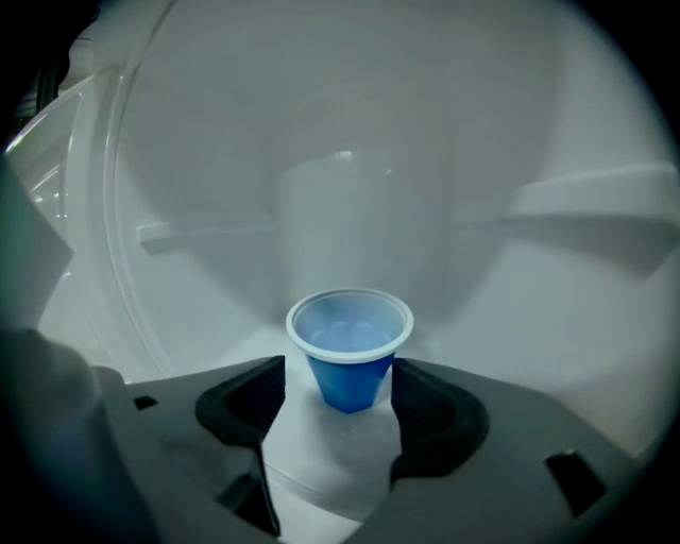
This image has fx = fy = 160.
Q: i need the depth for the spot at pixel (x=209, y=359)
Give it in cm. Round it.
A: 14 cm
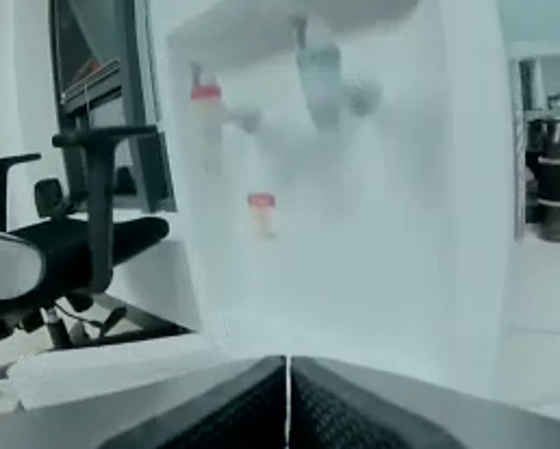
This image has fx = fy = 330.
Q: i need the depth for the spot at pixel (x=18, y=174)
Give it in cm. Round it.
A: 172 cm
